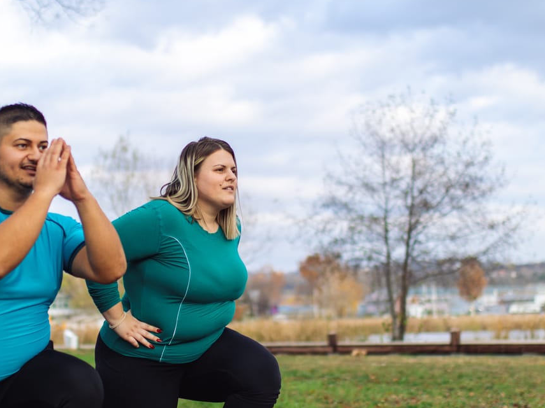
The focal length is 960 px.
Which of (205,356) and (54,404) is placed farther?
(205,356)

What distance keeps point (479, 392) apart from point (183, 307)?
8.30 meters

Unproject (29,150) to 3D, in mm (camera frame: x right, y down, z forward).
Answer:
(-938, -205, 3626)

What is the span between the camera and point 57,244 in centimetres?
380

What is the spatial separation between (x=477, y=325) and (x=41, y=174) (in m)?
33.0

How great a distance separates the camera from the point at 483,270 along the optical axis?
30.6m

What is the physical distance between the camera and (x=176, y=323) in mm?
4230

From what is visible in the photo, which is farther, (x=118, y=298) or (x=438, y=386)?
(x=438, y=386)

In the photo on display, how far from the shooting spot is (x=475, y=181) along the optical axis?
2970cm

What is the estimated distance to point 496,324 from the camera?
32.5m

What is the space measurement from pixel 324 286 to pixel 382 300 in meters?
47.9

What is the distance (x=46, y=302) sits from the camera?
12.3 ft

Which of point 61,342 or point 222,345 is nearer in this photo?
point 222,345

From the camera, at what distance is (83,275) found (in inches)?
145

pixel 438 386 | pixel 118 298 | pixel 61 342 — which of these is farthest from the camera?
pixel 61 342

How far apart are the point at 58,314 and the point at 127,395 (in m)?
73.9

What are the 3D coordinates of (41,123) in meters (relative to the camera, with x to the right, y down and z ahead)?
(-0.90, -0.31, 3.68)

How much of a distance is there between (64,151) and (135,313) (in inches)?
41.5

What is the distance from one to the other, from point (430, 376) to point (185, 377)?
11.1 m

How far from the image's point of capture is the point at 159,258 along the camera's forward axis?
4.22 m

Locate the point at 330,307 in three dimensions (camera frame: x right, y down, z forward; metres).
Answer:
(4.60, 8.36, 77.45)

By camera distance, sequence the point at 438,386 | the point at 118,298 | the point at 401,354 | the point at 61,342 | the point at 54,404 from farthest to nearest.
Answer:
the point at 61,342, the point at 401,354, the point at 438,386, the point at 118,298, the point at 54,404

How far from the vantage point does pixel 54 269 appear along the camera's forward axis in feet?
12.4
